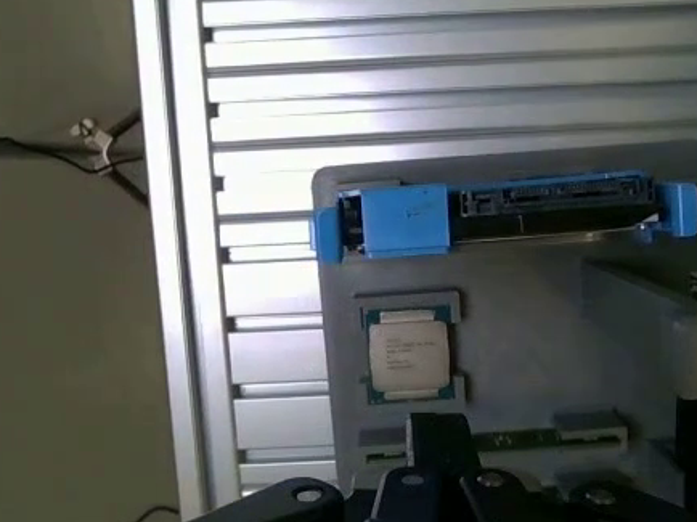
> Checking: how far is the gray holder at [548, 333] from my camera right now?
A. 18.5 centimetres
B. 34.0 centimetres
B
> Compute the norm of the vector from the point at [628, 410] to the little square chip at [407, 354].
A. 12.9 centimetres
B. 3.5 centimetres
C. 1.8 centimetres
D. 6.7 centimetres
A
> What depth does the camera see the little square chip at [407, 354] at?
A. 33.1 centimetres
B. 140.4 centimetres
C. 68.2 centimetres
A
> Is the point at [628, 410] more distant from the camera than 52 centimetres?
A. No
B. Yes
A
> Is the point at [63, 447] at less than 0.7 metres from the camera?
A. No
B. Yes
A
